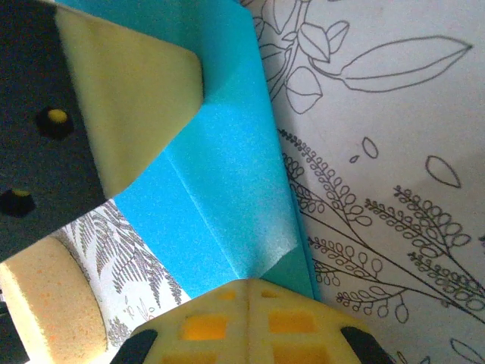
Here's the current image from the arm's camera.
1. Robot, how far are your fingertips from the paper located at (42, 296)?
16.3 centimeters
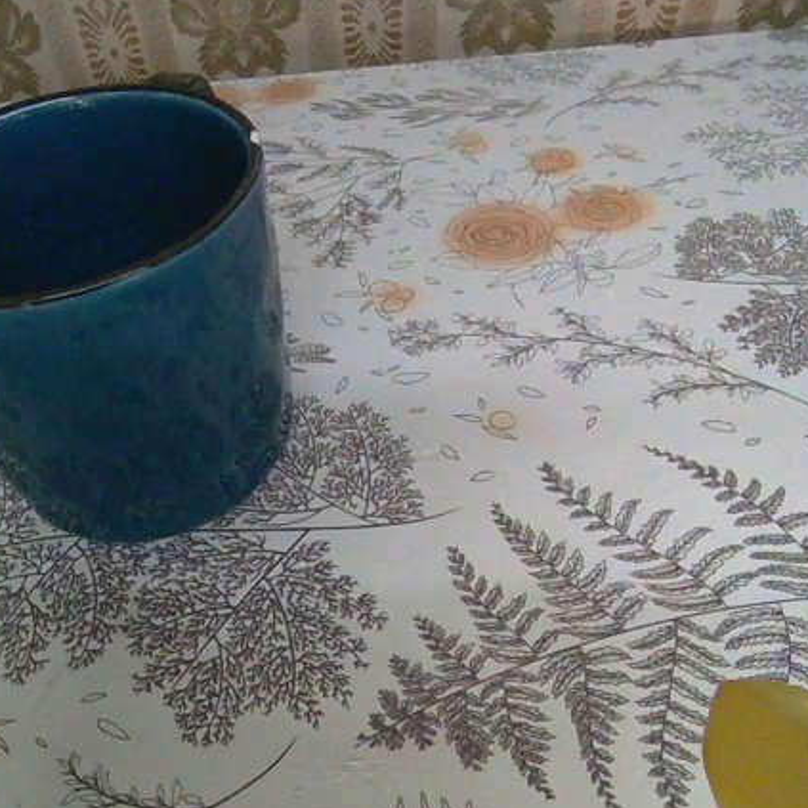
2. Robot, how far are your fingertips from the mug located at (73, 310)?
8.8 centimeters
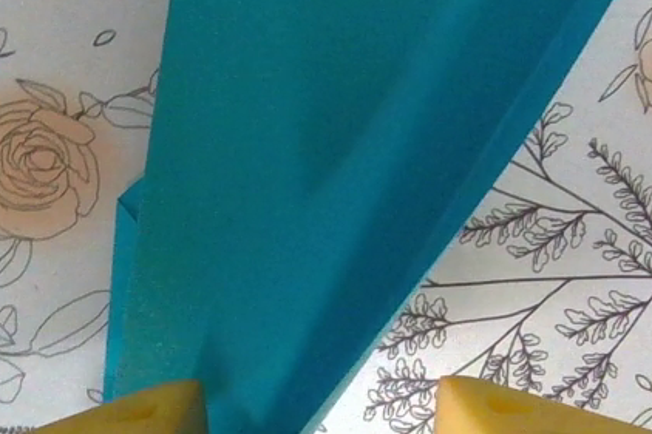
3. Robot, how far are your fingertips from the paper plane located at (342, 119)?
4.8 centimeters
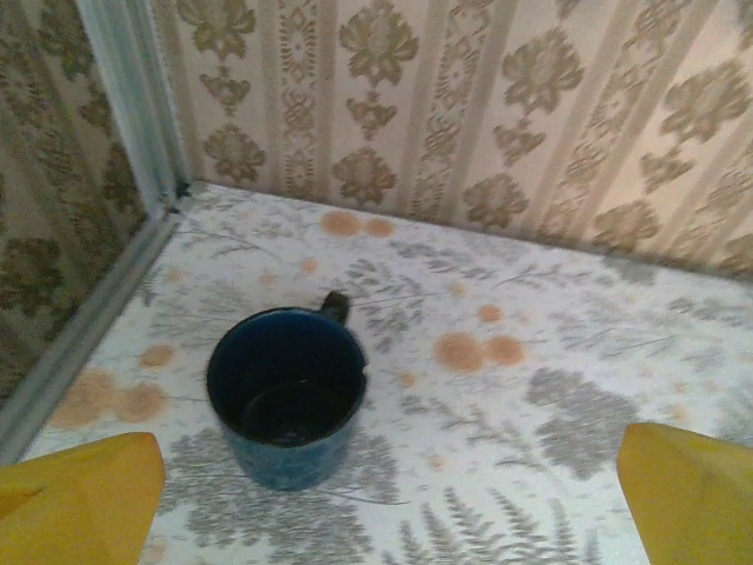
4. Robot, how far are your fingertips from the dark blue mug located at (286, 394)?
24.9 centimeters
